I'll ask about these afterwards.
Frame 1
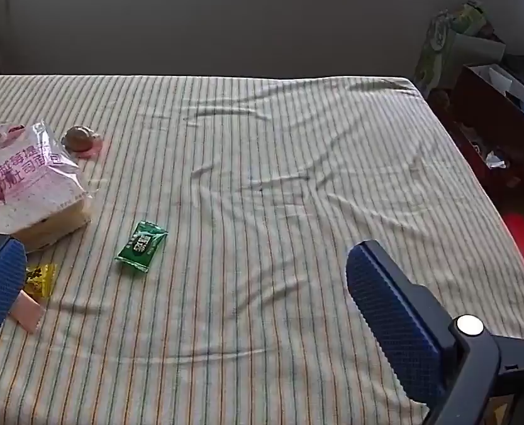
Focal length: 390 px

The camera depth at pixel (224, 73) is 86 cm.
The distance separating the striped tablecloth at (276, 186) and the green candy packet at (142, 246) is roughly 13 cm.
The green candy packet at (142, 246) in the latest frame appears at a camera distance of 28 cm.
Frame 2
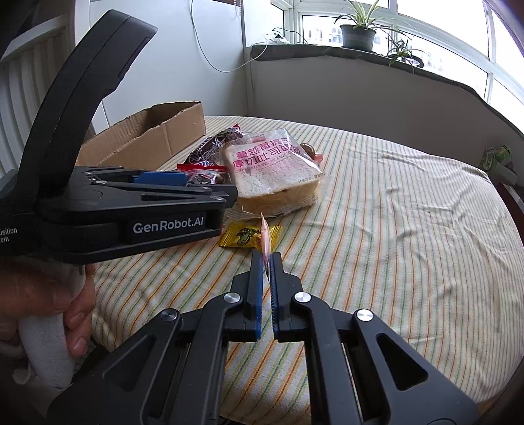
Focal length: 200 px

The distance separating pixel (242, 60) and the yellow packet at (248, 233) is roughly 79 cm.
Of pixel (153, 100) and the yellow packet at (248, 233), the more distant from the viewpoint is pixel (153, 100).
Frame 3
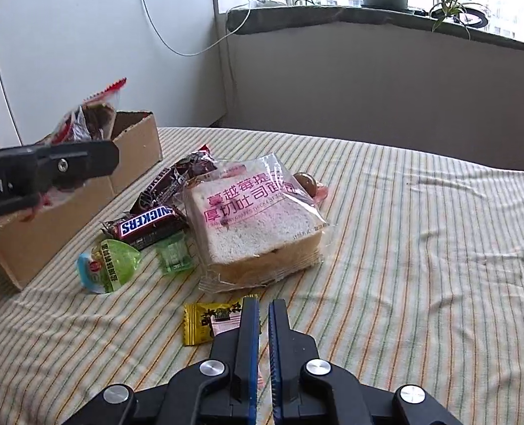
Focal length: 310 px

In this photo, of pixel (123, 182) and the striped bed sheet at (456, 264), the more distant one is pixel (123, 182).
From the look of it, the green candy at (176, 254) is 22 cm from the camera.
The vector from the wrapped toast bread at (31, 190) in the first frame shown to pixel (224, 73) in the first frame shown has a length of 69 cm.
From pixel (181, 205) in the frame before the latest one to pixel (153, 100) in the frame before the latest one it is 47 cm.
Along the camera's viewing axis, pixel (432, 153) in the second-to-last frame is 56 cm out.
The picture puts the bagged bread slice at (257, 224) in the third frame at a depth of 20 cm.
